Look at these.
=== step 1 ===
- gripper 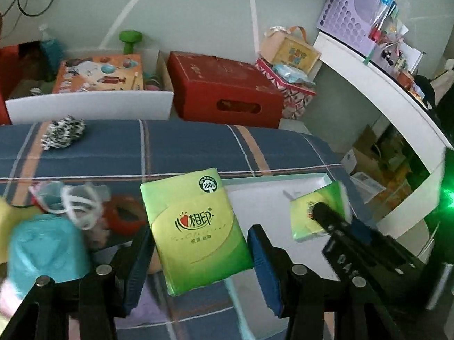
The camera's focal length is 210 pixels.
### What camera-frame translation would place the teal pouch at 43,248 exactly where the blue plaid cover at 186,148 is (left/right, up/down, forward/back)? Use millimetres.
right: 115 mm, up: 116 mm, forward: 253 mm

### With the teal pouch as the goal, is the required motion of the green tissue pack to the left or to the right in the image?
left

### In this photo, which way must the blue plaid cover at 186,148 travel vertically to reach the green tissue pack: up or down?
down

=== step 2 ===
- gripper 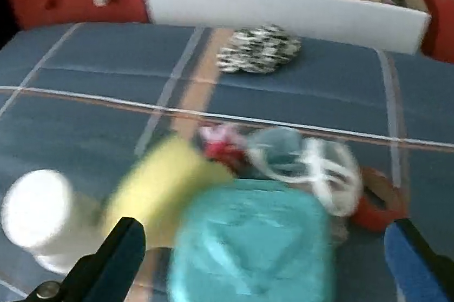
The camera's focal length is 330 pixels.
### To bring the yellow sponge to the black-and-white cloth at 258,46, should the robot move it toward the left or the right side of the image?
right

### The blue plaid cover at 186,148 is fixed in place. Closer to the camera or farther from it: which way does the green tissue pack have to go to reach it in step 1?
farther

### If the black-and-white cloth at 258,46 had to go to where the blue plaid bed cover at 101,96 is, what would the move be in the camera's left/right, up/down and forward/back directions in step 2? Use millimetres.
left: 172 mm, down: 53 mm, back: 17 mm

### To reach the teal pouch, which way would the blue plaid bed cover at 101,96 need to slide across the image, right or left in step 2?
right

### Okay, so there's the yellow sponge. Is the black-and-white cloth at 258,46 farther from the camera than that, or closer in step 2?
farther

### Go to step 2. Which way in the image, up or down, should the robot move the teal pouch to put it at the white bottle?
up

